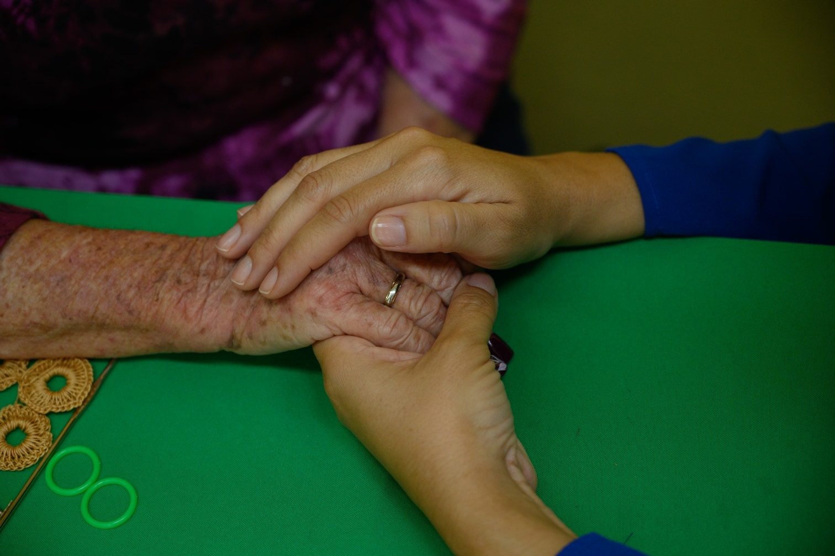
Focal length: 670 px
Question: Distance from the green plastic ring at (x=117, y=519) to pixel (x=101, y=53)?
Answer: Best guess: 27.0 cm.

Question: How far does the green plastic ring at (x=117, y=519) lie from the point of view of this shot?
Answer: 30.5 cm from the camera.

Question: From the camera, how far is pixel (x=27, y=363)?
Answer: Maybe 35.3 cm.

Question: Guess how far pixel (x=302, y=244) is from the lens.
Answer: The camera is 31.2 cm from pixel (x=302, y=244).

